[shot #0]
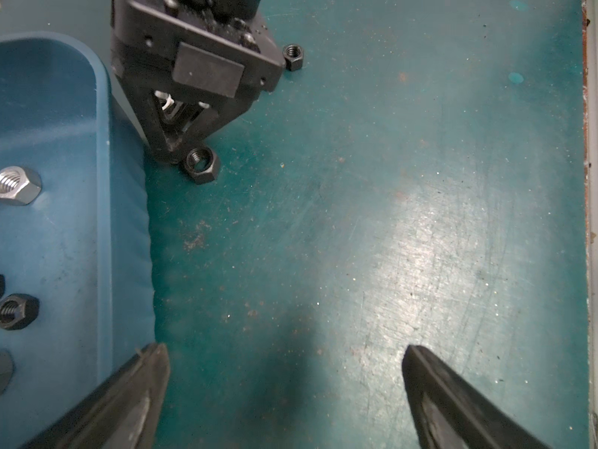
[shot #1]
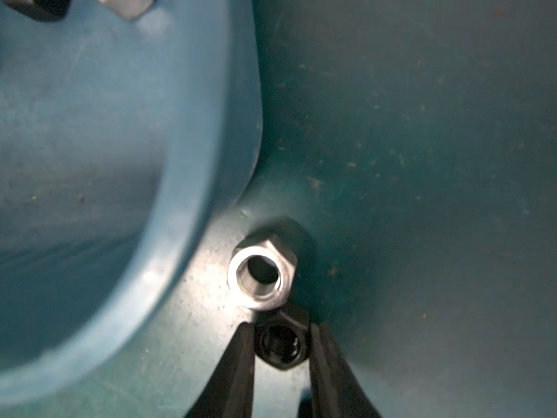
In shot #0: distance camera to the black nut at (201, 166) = 7.2 in
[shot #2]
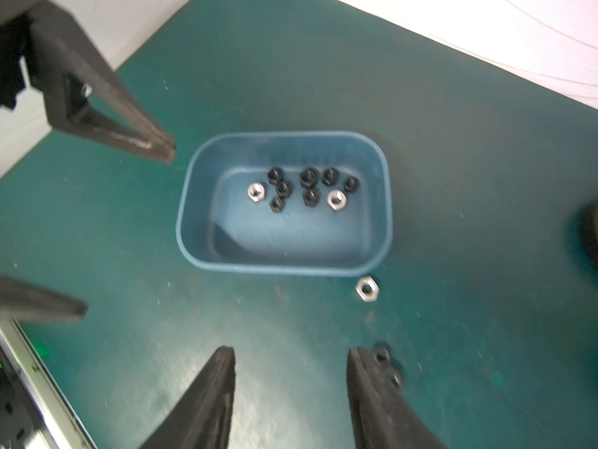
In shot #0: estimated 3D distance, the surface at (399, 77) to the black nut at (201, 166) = 7.0 in
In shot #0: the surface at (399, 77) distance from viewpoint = 8.4 in
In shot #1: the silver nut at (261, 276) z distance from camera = 3.8 in
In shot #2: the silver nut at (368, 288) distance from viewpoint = 12.8 in
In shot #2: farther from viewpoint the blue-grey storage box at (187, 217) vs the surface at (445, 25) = The surface at (445, 25)
